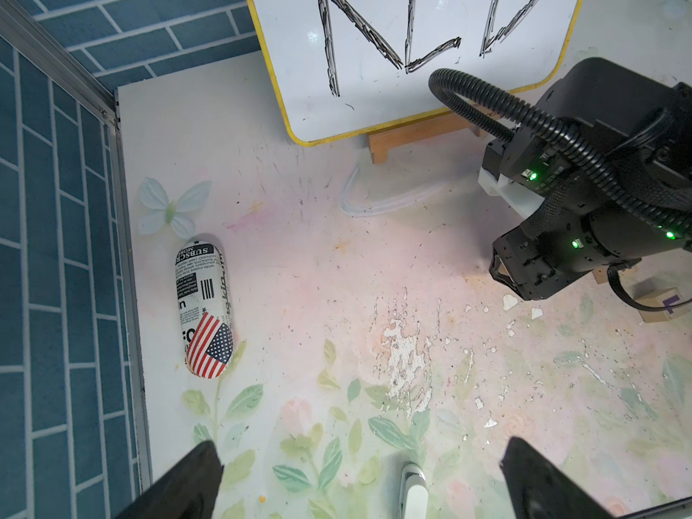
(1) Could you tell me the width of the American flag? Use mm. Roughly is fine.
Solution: 50 mm
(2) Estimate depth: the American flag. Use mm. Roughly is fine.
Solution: 345 mm
